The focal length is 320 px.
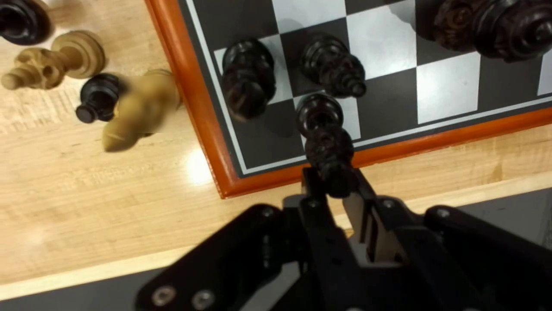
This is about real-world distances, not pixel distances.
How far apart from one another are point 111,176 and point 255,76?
6.80 inches

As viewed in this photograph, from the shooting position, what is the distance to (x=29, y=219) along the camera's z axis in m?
0.266

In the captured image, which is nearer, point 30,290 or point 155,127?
point 155,127

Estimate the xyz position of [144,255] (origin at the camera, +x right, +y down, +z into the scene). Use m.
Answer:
(-0.120, 0.090, 0.289)

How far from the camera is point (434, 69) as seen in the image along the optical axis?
0.650 feet

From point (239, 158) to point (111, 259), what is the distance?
0.170 metres

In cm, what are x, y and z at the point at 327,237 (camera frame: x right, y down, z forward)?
(1.6, 2.5, 9.8)

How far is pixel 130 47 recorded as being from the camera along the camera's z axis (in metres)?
0.204

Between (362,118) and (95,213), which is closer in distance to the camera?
(362,118)

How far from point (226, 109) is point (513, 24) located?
15.2 centimetres

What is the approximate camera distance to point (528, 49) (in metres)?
0.129

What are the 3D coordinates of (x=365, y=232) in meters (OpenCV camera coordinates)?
(0.039, 0.034, 0.140)

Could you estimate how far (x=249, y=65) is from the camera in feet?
0.465

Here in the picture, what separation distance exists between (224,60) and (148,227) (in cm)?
16.8

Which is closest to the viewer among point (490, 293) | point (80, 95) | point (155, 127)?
point (490, 293)

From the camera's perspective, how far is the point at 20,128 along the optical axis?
22.8 cm

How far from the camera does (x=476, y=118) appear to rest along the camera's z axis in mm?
216

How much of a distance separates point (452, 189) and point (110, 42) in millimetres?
279

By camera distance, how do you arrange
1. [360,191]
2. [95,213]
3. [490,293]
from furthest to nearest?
[95,213] → [360,191] → [490,293]

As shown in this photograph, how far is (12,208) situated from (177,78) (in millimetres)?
188

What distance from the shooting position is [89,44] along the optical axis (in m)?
0.195

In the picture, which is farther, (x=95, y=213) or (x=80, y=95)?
(x=95, y=213)

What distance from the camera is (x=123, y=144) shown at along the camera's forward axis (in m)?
0.149
